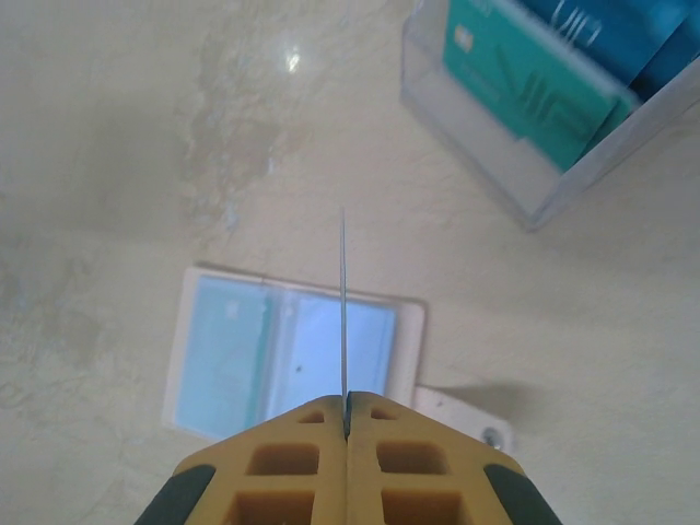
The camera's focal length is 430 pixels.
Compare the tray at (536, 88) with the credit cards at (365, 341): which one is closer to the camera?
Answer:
The tray
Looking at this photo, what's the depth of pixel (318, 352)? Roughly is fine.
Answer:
Around 24 centimeters
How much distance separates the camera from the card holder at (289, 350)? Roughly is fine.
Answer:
Around 25 centimeters
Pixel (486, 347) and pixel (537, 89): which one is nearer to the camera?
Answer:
Pixel (537, 89)
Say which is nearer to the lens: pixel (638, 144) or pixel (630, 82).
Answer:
Pixel (630, 82)
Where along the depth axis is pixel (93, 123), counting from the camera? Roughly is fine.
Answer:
Around 35 centimeters
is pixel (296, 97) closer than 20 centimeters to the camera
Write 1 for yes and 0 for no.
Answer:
0
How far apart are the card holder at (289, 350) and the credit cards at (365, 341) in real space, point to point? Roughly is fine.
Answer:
Around 5 centimeters
